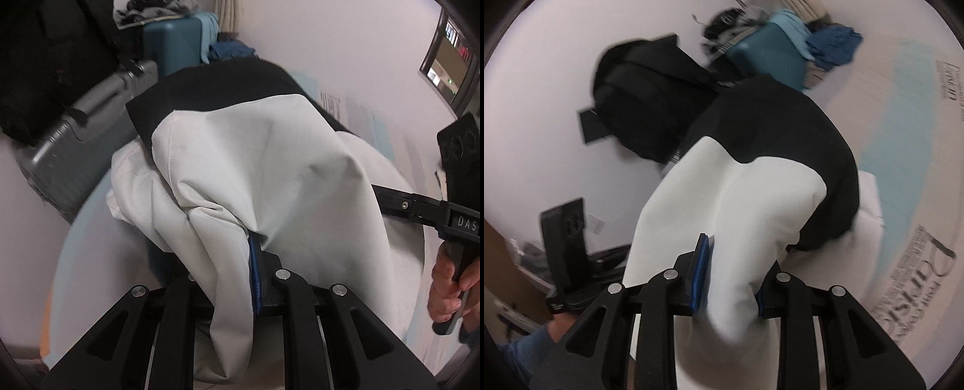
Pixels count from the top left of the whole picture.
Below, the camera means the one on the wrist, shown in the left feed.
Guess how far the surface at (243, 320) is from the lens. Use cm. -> Its depth is about 6.6cm.
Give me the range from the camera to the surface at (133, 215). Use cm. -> About 10.0cm.
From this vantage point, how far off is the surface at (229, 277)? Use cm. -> Roughly 7.4cm from the viewpoint.
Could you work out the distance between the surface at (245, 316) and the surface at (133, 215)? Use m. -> roughly 0.084m
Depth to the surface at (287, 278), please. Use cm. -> About 7.5cm.
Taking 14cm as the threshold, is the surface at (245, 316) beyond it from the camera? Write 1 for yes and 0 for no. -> 0
